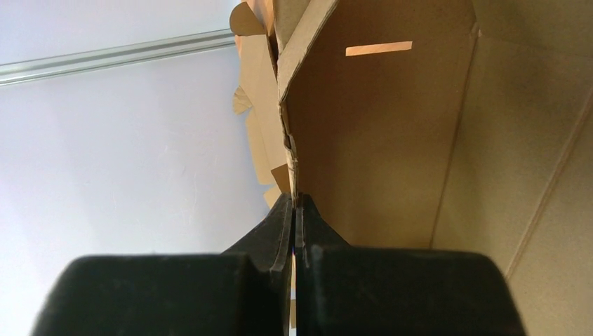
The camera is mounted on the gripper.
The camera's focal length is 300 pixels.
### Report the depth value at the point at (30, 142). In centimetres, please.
Approximately 60.5 centimetres.

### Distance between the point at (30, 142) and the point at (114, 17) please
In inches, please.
Approximately 12.1 inches.

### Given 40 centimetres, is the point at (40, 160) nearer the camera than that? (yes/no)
No.

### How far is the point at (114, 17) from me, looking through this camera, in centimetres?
Approximately 58.0 centimetres.

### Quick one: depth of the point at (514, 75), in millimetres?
Approximately 143 millimetres.

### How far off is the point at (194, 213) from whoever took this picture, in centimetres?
Approximately 69.3 centimetres.

